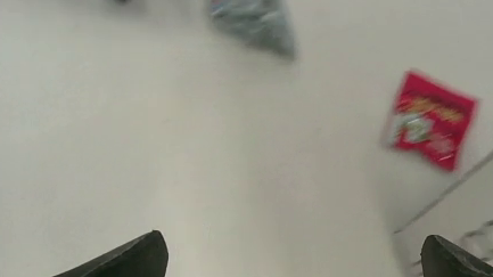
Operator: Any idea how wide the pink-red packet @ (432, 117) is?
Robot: 8.5 cm
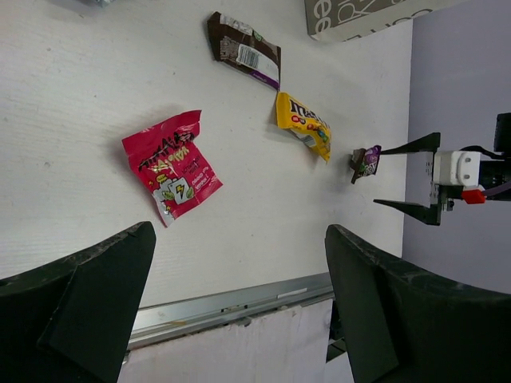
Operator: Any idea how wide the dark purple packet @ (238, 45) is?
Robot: 5.1 cm
